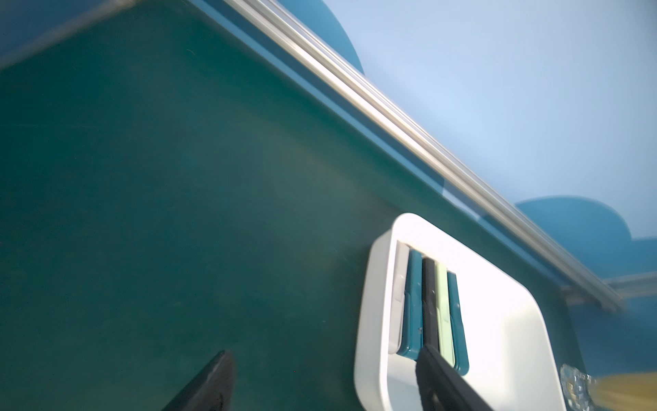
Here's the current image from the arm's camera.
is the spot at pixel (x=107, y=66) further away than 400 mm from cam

no

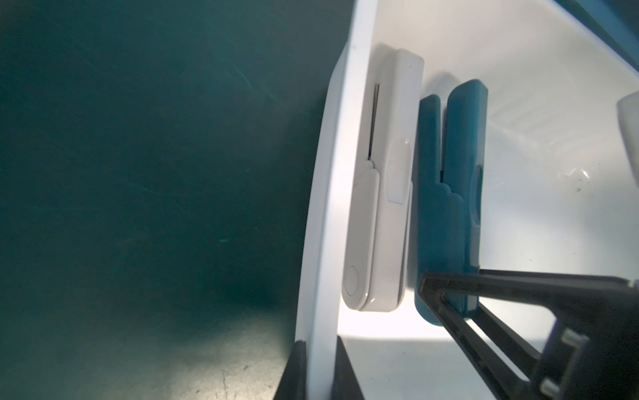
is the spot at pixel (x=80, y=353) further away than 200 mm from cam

no

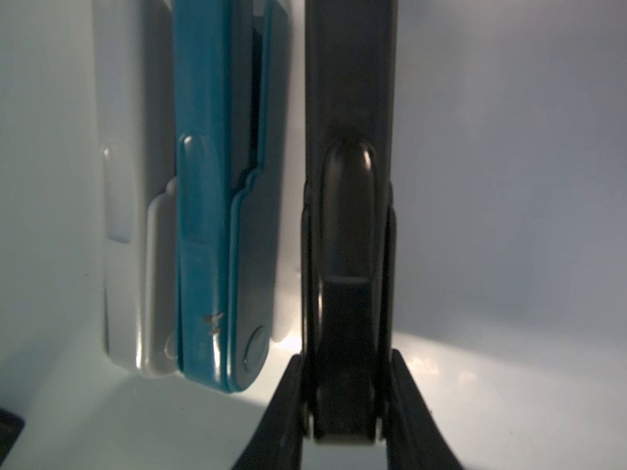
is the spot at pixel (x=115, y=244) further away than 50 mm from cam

yes

